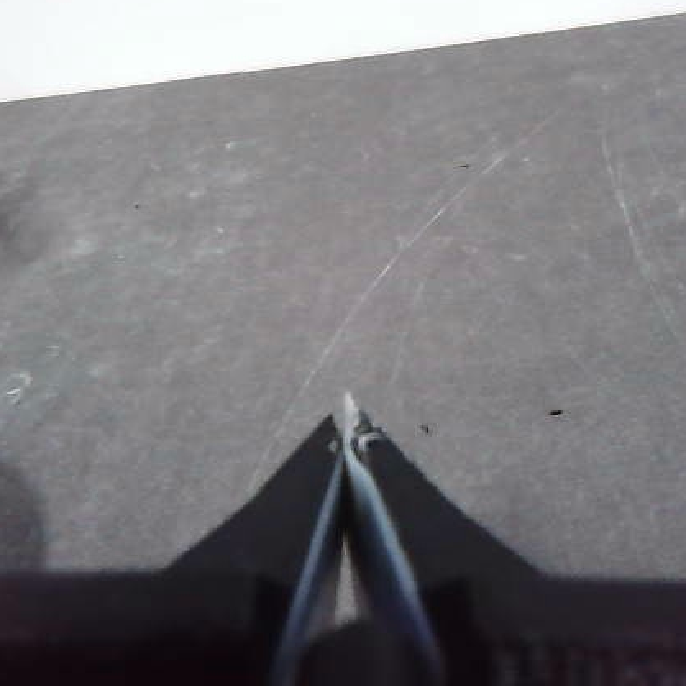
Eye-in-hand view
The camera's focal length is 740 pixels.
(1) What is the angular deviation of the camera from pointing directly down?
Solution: 53°
